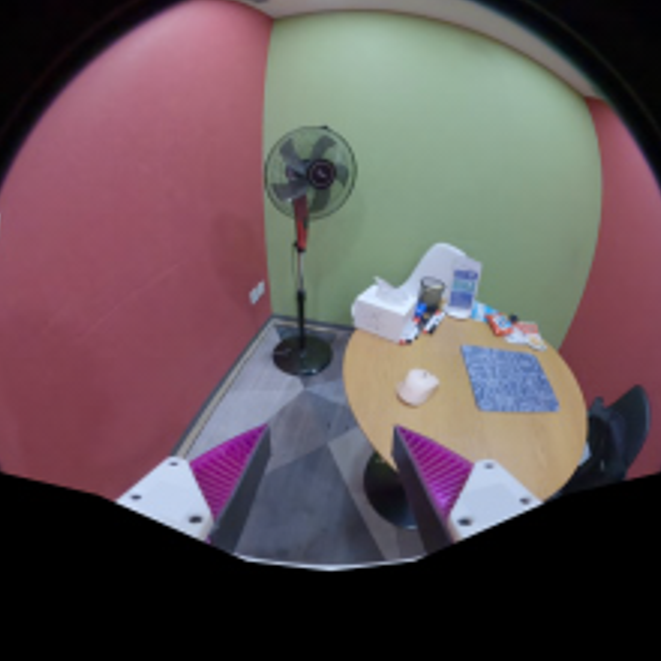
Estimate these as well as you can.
Comparing the spot at [217, 226] and the spot at [332, 416], the smaller distance from the camera belongs to the spot at [217, 226].
The 3D distance between the spot at [464, 268] and the spot at [338, 292] comes to 1.128 m.
The spot at [163, 235] sits 0.840 m from the camera.
Going straight from the spot at [163, 235] to the spot at [512, 347] covers 1.332 m.
Comparing how far the spot at [368, 494] and the spot at [512, 347] are from the camera, the farther is the spot at [368, 494].
Looking through the camera, the spot at [464, 268] is about 0.755 m away.
